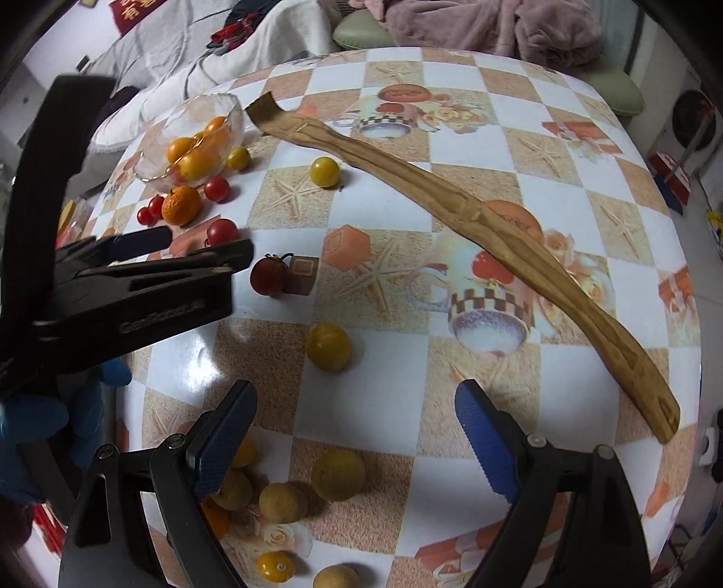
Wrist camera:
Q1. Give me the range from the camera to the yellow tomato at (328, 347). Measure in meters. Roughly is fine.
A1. 0.13m

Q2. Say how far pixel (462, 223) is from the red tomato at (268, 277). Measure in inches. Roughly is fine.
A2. 5in

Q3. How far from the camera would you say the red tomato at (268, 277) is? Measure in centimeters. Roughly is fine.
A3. 15cm

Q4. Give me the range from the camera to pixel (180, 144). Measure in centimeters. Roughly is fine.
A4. 21cm

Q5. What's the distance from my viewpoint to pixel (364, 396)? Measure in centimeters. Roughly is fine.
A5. 14cm

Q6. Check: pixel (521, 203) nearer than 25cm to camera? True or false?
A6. true

